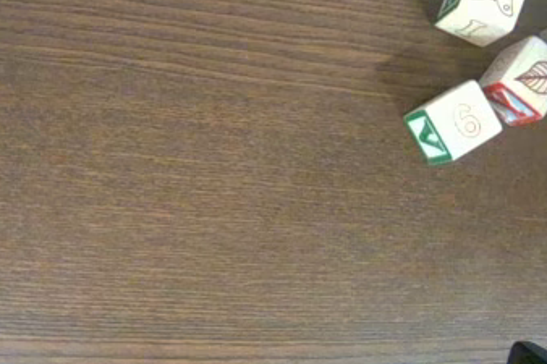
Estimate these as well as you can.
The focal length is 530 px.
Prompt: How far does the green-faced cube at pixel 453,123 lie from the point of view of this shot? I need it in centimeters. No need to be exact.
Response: Somewhere near 26 cm.

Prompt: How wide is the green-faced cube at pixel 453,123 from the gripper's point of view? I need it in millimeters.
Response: I'd say 38 mm.

